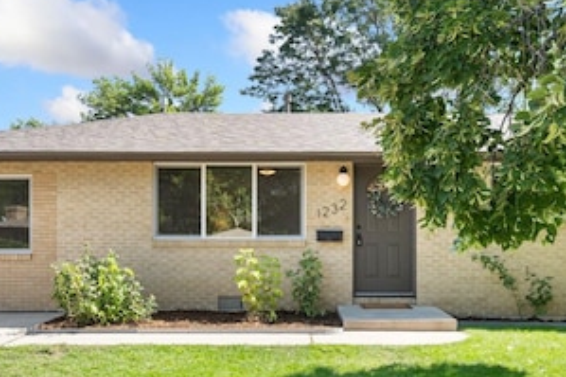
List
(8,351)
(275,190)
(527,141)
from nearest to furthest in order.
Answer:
1. (527,141)
2. (8,351)
3. (275,190)

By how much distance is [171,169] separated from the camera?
10904 millimetres

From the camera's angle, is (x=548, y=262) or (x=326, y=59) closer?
(x=548, y=262)

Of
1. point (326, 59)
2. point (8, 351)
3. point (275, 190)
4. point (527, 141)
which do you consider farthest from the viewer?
point (326, 59)

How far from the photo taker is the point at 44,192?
11.2 m

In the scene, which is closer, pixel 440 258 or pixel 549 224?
pixel 549 224

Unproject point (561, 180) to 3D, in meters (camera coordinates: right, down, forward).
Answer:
(2.17, -0.07, 4.48)

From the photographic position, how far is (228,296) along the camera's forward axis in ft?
34.1

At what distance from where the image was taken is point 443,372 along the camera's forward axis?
19.2 ft

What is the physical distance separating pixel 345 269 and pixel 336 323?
4.27ft

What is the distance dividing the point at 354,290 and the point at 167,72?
25.4 meters

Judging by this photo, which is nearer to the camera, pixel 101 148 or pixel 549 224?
pixel 549 224

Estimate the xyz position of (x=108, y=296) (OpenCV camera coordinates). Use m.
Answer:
(-2.47, 1.59, 9.01)

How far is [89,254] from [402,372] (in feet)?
19.1

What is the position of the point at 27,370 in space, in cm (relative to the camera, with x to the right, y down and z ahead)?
(-252, 184, 627)

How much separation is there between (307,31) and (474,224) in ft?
102

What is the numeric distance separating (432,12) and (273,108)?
1225 inches

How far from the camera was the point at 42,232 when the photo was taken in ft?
36.4

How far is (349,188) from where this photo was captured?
10286mm

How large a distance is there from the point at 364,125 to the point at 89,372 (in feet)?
12.0

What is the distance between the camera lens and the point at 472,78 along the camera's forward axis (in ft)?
14.9

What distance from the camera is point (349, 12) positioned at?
33.7 metres

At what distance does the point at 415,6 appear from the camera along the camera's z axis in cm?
475
